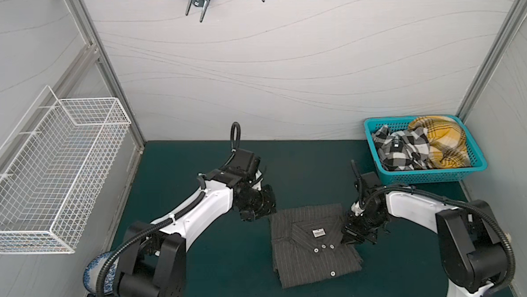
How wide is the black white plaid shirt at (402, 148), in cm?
18.4
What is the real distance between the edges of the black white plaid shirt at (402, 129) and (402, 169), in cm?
16.2
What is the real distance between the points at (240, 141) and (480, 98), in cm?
86.2
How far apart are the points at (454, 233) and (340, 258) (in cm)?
41.8
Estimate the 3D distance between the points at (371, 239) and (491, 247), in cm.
36.1
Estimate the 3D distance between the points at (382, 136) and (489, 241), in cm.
65.3
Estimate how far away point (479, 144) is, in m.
1.09
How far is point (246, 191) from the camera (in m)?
0.70
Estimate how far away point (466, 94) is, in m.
1.13
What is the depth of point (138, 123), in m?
1.21
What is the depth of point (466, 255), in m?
0.52
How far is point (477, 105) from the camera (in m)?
1.13
